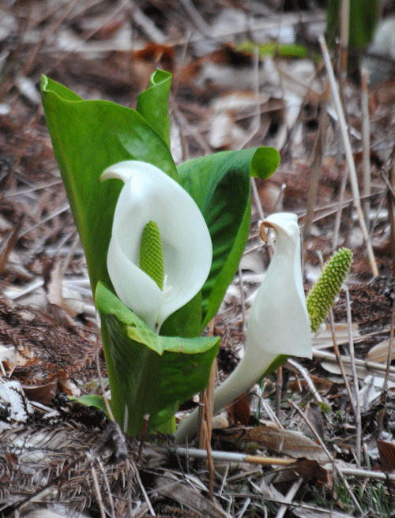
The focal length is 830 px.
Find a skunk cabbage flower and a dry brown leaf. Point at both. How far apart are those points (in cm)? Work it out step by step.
Skunk cabbage flower: at (268, 320), depth ≈ 48.2 cm
Dry brown leaf: at (285, 442), depth ≈ 54.9 cm
Difference across the image ≈ 8.8 cm
Depth difference = 54.9 - 48.2 = 6.7 cm
Straight-line distance = sqrt(difference across the image^2 + depth difference^2) = sqrt(8.8^2 + 6.7^2) = 11.1 cm
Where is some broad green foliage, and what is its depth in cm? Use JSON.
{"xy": [95, 216], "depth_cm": 50.3}
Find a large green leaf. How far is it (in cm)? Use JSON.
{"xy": [95, 153], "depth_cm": 49.0}
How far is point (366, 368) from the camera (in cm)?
69.3
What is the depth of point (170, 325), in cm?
50.9
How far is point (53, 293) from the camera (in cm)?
74.3
